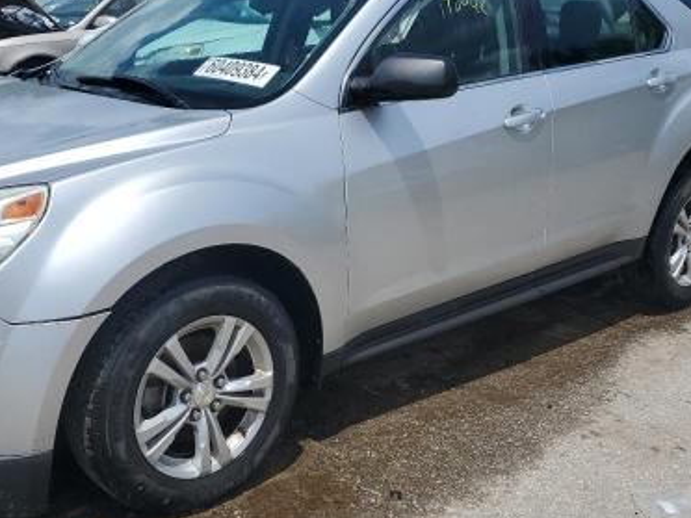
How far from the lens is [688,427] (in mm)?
4171

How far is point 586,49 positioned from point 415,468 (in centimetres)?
200

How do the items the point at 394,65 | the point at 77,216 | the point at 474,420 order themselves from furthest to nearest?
the point at 474,420 > the point at 394,65 > the point at 77,216

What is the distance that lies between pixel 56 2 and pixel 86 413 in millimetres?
10325

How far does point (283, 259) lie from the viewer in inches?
133

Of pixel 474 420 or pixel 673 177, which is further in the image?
pixel 673 177

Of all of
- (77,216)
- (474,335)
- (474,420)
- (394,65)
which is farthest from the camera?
(474,335)

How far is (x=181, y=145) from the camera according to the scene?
10.5 ft

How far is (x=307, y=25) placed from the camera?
12.5ft

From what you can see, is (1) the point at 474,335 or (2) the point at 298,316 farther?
(1) the point at 474,335

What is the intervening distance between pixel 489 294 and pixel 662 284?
4.67ft

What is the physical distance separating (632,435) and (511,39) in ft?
5.26

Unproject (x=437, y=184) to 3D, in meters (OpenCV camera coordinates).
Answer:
(0.33, -0.27, 3.81)

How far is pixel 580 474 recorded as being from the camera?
12.3ft

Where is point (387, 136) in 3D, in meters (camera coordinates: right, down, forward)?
(0.14, -0.42, 3.66)

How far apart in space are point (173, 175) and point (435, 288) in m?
1.24

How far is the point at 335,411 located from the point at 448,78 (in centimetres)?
142

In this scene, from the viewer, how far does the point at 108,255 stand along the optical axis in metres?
2.91

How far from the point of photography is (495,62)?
4.17 metres

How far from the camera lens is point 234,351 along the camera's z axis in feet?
10.9

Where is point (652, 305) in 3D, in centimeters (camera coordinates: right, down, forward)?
(155, 23, 547)

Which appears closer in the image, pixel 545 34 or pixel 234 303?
pixel 234 303

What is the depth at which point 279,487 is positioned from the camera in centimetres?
356
